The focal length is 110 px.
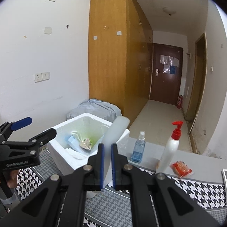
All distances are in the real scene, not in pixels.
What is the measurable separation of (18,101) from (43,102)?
29.8cm

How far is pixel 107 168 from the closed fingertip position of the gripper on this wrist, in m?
0.030

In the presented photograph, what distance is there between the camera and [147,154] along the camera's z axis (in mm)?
406

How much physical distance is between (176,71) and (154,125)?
2244 millimetres

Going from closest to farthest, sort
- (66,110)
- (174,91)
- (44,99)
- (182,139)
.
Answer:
(44,99) < (66,110) < (182,139) < (174,91)

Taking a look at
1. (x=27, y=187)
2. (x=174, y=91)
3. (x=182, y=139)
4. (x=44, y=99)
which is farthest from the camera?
(x=174, y=91)

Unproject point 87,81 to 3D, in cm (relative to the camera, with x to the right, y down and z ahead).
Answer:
(-38.4, -49.5, 155.0)

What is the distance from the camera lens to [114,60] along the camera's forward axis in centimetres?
126.3

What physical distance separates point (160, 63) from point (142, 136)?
359.6 cm

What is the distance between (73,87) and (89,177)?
1401mm

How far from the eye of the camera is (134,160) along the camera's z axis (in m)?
0.371

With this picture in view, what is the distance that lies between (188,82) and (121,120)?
10.841 ft

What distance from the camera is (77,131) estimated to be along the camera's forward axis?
0.337m

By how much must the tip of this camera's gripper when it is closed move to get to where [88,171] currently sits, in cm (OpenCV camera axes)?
(-1.2, 0.2, -5.6)

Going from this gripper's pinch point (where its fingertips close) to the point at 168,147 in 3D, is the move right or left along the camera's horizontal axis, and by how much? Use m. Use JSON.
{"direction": "right", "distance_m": 0.168}

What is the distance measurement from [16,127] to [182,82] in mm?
3919

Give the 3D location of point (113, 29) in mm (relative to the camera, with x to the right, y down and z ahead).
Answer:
(25, -1102, 1074)

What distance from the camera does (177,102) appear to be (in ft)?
10.449

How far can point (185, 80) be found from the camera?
2.845 meters

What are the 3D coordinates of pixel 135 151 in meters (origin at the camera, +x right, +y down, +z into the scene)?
(0.080, 0.133, 0.356)

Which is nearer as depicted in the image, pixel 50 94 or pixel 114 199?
pixel 114 199

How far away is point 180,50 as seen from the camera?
2.554m

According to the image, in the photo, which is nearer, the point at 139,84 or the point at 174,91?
the point at 139,84

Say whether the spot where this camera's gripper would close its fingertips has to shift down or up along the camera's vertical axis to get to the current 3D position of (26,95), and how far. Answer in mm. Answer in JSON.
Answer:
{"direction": "up", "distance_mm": 226}

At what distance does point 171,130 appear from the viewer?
194.3 centimetres

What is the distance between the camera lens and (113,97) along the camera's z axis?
1.481 meters
